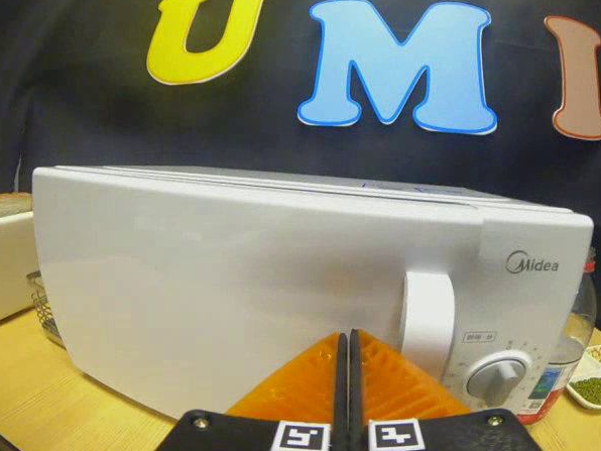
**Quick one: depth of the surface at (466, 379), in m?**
Approximately 0.154 metres.

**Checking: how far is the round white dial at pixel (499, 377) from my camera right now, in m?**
Roughly 0.144 metres.

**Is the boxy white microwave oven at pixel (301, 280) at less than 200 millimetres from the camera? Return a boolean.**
True

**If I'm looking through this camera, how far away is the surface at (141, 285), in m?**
Somewhere near 0.176 metres.

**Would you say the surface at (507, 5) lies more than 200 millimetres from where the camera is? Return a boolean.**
True

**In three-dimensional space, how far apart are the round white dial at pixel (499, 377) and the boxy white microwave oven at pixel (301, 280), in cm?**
Estimated: 13.1 centimetres.

